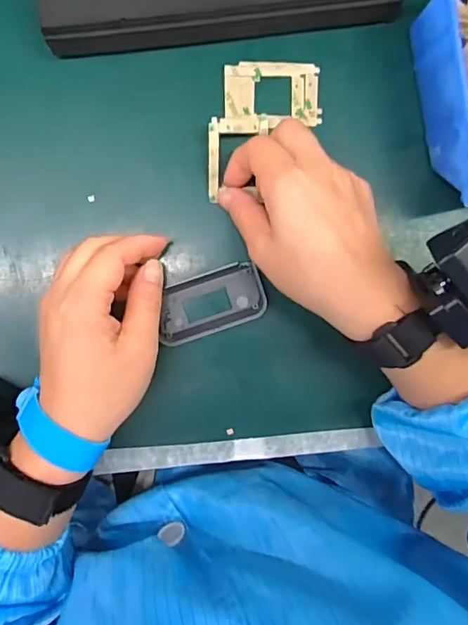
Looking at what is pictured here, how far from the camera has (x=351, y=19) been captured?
0.32 m

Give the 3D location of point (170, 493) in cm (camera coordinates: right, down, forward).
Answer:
(-4.6, 12.9, 36.2)

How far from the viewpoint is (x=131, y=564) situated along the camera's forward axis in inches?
10.77

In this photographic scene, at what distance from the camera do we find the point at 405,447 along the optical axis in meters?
0.32

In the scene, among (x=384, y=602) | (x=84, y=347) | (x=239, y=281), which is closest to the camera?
(x=384, y=602)

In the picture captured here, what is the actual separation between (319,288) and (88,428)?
146 mm

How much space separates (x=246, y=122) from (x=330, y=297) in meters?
0.13

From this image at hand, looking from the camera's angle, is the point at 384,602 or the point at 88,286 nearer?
the point at 384,602

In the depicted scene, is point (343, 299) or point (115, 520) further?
point (115, 520)

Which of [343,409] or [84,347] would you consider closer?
[84,347]

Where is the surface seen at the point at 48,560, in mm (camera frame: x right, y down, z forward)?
(-110, 146, 297)

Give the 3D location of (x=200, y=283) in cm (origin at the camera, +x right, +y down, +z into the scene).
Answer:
(-2.2, -1.9, 33.4)

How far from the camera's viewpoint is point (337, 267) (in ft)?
0.89

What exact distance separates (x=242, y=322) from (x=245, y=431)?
7.5 cm

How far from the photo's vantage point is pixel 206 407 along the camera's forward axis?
34.0 cm

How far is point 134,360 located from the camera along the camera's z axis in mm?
282

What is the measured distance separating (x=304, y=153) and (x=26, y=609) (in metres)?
0.30

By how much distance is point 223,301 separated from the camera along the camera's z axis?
0.34m

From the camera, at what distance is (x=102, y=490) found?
437 mm

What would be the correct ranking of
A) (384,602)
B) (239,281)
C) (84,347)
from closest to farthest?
(384,602), (84,347), (239,281)

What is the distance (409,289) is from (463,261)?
0.126 feet

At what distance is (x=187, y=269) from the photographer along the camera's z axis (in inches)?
13.24

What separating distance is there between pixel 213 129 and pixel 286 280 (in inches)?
4.27
